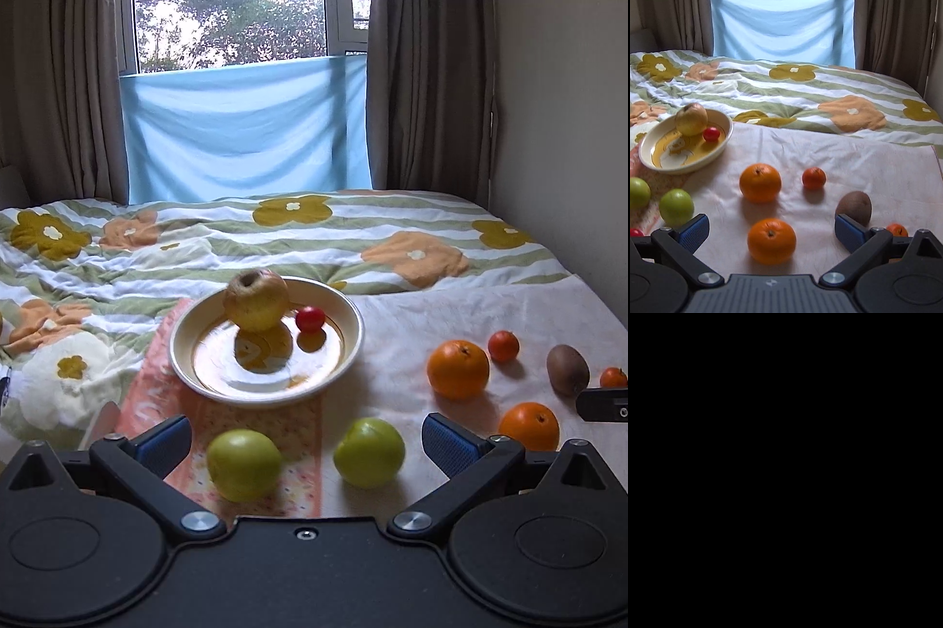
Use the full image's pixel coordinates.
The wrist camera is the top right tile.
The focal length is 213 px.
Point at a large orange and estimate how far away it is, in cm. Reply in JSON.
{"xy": [771, 241], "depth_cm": 22.6}
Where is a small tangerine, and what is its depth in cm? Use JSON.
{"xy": [814, 178], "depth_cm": 31.2}
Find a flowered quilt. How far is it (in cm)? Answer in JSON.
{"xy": [796, 88], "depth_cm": 97.5}
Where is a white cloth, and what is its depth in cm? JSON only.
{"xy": [882, 173], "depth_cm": 33.8}
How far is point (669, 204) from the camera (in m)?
0.264
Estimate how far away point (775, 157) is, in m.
0.377
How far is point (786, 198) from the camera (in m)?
0.316
